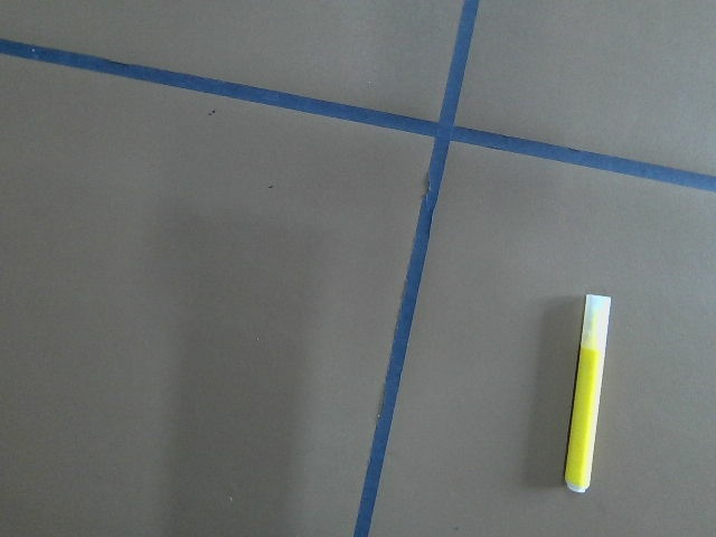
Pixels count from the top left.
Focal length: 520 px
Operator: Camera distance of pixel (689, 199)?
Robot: 35 centimetres
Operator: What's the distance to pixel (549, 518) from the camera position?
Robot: 36 centimetres
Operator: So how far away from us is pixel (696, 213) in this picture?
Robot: 35 centimetres
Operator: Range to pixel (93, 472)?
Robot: 37 centimetres
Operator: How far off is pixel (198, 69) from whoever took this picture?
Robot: 36 centimetres
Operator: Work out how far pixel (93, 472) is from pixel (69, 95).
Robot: 27 centimetres
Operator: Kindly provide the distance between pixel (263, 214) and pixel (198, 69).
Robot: 11 centimetres
